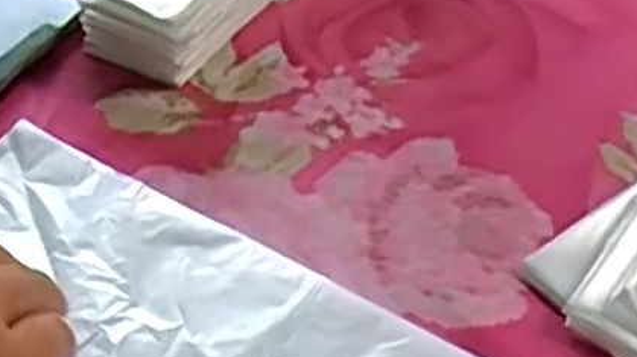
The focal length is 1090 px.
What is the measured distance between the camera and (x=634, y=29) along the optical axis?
1.926ft

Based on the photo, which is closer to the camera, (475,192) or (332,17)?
(475,192)

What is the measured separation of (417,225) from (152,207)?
117 mm

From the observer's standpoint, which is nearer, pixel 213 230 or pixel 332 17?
pixel 213 230

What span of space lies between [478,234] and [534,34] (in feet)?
0.49

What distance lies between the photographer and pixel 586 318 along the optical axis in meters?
0.45

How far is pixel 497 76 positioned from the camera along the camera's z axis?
1.838 feet

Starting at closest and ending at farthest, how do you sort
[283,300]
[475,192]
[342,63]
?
[283,300] < [475,192] < [342,63]

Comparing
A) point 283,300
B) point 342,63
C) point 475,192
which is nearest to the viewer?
point 283,300

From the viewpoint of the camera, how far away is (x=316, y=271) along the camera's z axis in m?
0.47

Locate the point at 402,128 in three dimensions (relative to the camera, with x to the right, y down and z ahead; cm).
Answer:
(4.0, -2.4, 53.2)

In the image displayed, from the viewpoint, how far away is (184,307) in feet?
1.47

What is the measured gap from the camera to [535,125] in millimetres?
535

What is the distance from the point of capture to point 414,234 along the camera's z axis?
483 millimetres

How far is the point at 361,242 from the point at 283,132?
77 mm

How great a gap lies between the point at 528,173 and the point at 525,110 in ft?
0.14

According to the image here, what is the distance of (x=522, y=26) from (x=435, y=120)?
0.298 feet

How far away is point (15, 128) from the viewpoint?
0.51 meters

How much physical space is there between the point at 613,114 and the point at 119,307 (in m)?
0.26

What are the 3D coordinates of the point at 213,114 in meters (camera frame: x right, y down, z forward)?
(-0.052, -0.032, 0.535)

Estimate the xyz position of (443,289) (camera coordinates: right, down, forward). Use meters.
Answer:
(0.052, 0.046, 0.463)

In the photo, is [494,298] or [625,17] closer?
[494,298]

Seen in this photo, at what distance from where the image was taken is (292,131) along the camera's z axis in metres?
0.53
